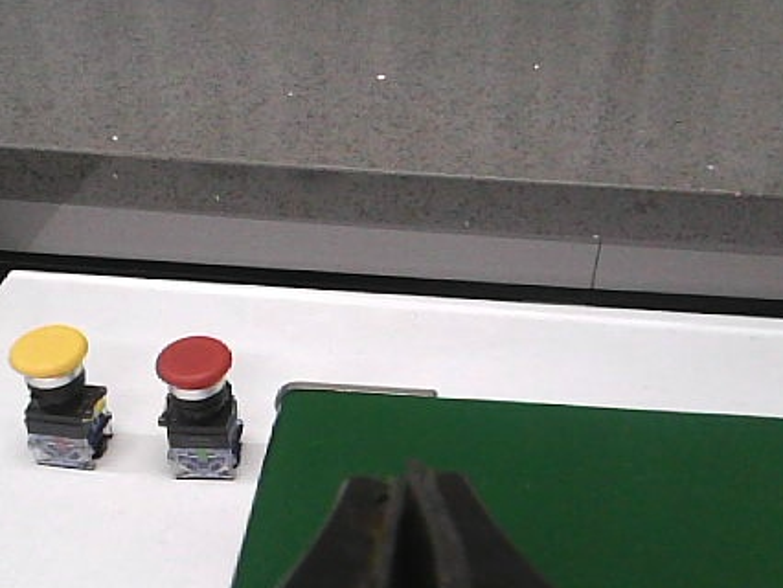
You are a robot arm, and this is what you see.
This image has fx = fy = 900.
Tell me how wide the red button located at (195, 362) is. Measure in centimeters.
Around 3.7 cm
